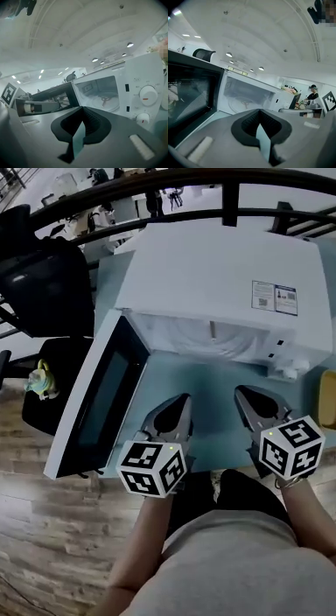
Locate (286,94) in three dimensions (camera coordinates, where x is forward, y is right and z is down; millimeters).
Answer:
(233, 191, 59)

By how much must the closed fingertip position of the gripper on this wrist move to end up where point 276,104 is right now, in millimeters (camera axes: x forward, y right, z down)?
(156, 119, 71)

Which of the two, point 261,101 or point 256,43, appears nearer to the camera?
point 261,101

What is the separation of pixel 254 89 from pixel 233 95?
0.213 metres

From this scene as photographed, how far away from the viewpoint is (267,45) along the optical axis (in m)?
2.451

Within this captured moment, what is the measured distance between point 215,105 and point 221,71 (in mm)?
174

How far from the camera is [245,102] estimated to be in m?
0.399

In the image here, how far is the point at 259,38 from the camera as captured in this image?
90.03 inches

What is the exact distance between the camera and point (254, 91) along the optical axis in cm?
51.0

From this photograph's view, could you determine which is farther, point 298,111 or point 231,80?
point 231,80

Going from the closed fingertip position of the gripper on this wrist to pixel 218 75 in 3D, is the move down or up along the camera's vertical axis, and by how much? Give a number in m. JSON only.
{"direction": "up", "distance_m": 0.087}

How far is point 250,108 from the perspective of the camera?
13.00 inches

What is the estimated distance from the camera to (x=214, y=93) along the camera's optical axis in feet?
0.652

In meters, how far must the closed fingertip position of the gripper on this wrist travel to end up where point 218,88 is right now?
0.215

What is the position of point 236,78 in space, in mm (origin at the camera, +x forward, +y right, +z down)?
(233, -74, -26)

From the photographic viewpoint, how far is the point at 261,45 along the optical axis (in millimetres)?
2702

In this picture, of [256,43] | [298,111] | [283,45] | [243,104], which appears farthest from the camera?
[256,43]

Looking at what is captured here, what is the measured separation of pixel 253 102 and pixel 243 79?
279mm

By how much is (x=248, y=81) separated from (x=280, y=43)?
3185mm

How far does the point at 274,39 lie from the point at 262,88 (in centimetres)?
312.0

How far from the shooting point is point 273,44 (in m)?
2.222

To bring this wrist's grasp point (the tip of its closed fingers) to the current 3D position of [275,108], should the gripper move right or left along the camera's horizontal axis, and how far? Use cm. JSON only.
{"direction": "right", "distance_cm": 11.6}

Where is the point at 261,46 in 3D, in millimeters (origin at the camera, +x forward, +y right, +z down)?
(2722, 582, -2451)

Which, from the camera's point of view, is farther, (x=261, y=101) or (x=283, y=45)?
(x=283, y=45)

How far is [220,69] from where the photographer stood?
18.4 centimetres

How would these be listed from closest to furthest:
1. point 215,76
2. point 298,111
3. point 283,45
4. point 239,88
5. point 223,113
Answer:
point 298,111 → point 215,76 → point 223,113 → point 239,88 → point 283,45

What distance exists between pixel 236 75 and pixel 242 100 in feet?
0.825
